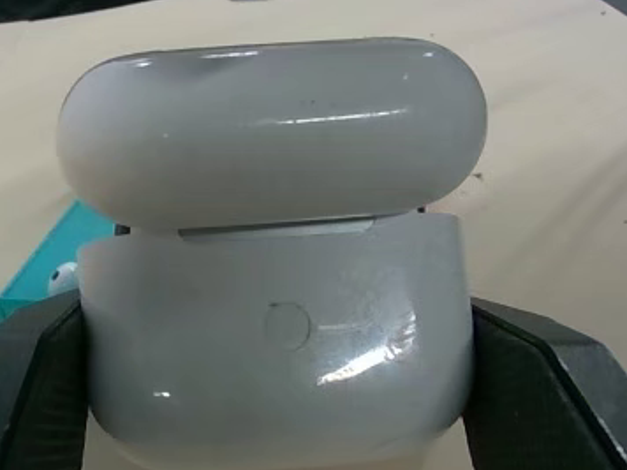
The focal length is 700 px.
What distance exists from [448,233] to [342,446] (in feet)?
0.103

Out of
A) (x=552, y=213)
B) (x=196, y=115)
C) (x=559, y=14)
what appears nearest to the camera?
(x=196, y=115)

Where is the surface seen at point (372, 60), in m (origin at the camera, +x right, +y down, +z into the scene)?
(0.007, -0.022, 0.090)

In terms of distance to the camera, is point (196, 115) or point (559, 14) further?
point (559, 14)

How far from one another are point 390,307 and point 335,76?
0.029 meters

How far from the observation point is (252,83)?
0.084 meters

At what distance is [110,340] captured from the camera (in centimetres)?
8.5

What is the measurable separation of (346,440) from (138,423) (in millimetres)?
26

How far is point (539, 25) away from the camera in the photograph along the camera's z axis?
1.470 ft

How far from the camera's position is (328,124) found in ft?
0.273

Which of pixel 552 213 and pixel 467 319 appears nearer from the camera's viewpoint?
pixel 467 319

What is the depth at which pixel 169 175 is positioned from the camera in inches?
3.16

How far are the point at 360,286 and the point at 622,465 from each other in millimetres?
35

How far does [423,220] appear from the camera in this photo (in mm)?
92

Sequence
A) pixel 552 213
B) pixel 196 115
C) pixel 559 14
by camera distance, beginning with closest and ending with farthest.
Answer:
1. pixel 196 115
2. pixel 552 213
3. pixel 559 14

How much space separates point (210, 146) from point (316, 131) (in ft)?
0.041

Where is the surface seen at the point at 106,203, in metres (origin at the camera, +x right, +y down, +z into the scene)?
(-0.025, -0.004, 0.083)

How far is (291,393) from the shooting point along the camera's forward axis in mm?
86

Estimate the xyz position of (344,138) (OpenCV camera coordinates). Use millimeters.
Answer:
(3, -11, 84)

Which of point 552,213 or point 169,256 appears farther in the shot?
point 552,213

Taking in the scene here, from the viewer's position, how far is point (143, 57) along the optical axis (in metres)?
0.087

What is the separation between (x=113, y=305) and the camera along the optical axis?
85 millimetres
